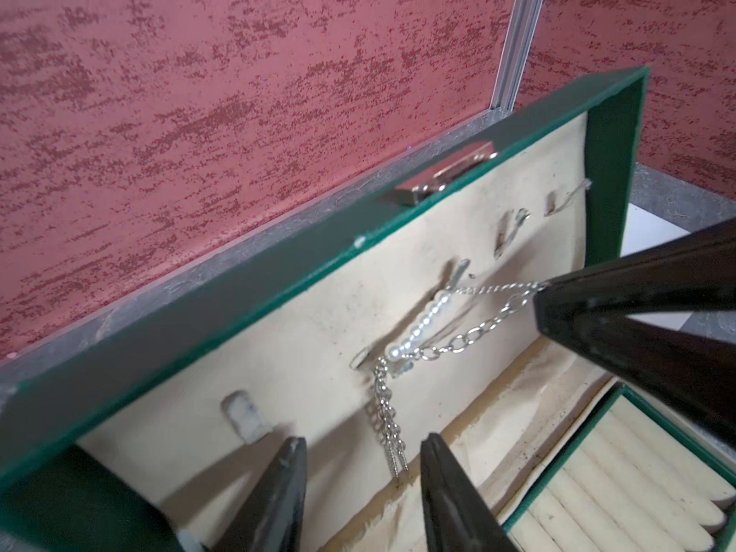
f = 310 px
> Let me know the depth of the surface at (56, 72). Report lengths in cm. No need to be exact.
Around 23 cm.
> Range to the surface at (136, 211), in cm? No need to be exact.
It's 32 cm away.
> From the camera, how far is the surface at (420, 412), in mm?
Estimated at 142 mm.
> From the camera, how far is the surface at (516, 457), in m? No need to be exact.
That's 0.18 m.
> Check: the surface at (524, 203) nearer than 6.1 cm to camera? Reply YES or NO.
NO
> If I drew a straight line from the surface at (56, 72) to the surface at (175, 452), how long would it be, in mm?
I'd say 307 mm.
